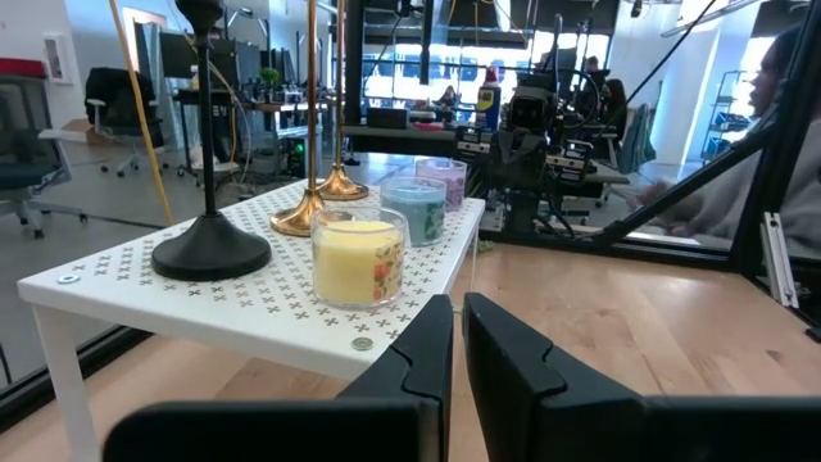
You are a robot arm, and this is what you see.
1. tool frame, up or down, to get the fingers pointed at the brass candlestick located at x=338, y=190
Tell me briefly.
The gripper should go down.
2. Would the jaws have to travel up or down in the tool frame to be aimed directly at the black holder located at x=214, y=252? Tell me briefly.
Move the gripper down.
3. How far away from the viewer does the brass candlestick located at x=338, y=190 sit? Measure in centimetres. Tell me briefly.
It's about 42.4cm away.
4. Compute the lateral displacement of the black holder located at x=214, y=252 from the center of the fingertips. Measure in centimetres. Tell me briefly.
Best guess: 12.6cm left.
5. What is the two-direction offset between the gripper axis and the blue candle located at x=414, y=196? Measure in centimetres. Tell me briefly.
It's 1.0cm left and 2.1cm down.
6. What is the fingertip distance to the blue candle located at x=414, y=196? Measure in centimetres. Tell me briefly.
roughly 19.6cm
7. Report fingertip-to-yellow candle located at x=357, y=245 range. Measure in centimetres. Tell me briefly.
About 10.4cm from the yellow candle located at x=357, y=245.
